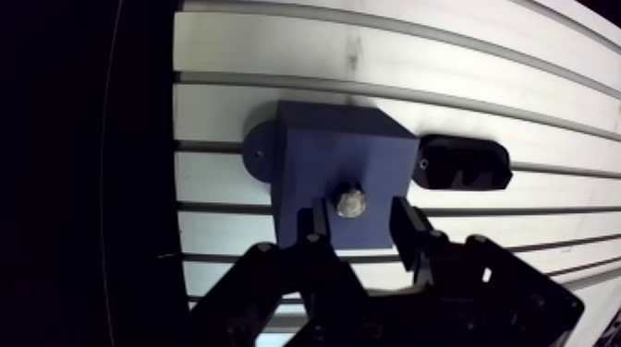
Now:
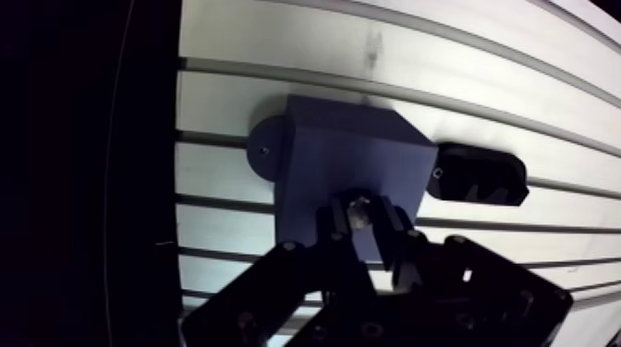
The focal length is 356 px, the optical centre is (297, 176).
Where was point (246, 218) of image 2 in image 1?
[245, 220]
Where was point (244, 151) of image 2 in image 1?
[240, 156]
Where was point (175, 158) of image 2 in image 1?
[174, 167]
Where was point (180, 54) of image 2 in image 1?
[174, 68]
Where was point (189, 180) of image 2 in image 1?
[190, 187]
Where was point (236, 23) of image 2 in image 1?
[225, 36]
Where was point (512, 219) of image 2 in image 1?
[499, 204]
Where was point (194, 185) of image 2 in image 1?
[194, 192]
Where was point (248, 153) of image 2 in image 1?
[243, 158]
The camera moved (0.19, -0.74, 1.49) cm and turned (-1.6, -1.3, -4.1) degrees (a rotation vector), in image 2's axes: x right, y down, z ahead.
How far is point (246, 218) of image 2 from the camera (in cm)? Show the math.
In image 1: (245, 220)
Lens distortion: small
Corrected for the turn = (245, 220) rotated by (1.6, 1.3, 4.1) degrees = (251, 206)
Parallax in y = 206 - 218 = -12 px
Pixels from centre = 206 - 176 = 30 px
Depth = (focal length × move down - pixels from centre × move ahead) / parallax = (356 × (-0.74) - 30 × 1.49) / (-12) = (-263.44 - 44.7) / (-12) = -308.14 / (-12) = 25.7 cm
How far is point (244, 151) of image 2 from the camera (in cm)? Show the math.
In image 1: (240, 156)
Lens distortion: small
Corrected for the turn = (240, 156) rotated by (1.6, 1.3, 4.1) degrees = (250, 142)
Parallax in y = 142 - 151 = -9 px, too small to triangulate
Estimated depth ≈ 24.2 cm
